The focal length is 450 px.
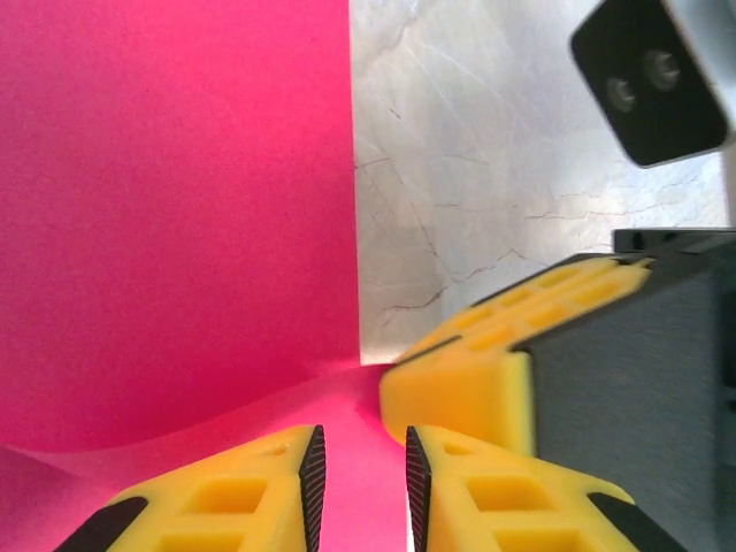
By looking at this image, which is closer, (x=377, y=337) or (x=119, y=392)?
(x=119, y=392)

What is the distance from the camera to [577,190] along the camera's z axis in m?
0.209

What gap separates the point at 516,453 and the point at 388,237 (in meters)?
0.080

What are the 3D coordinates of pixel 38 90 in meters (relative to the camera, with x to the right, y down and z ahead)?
(-0.061, -0.035, 0.084)

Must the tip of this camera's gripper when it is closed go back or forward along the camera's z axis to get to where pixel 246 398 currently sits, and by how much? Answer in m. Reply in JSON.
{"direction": "forward", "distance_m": 0.023}

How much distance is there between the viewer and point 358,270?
0.440ft

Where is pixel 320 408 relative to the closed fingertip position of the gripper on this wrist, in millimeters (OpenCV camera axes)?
(-13, 2, 37)

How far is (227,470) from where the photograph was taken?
0.071 m

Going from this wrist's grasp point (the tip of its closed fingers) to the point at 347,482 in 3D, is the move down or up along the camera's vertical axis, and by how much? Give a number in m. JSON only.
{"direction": "down", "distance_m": 0.028}

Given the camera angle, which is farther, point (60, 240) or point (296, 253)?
point (296, 253)

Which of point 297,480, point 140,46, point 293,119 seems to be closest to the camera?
point 297,480

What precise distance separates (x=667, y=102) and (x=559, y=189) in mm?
98

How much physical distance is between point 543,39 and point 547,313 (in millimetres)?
140

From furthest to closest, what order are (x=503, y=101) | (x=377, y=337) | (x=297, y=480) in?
1. (x=503, y=101)
2. (x=377, y=337)
3. (x=297, y=480)

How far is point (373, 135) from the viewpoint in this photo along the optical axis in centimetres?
13.3

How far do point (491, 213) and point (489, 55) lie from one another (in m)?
0.057

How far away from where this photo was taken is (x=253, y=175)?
11.2cm

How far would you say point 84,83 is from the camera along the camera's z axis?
88mm

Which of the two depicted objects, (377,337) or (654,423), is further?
(377,337)

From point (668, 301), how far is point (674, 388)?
1.6 centimetres

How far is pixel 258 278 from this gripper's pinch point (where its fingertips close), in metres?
0.049

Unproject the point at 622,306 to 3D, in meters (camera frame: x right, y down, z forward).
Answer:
(0.046, 0.005, 0.079)

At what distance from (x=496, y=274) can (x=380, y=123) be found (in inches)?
3.02

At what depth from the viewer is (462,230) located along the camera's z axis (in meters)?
0.161

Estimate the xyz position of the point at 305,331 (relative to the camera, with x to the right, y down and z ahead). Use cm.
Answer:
(-1.5, 1.5, 12.5)

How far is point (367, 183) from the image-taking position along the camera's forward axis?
13.4 centimetres

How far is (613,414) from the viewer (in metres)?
0.081
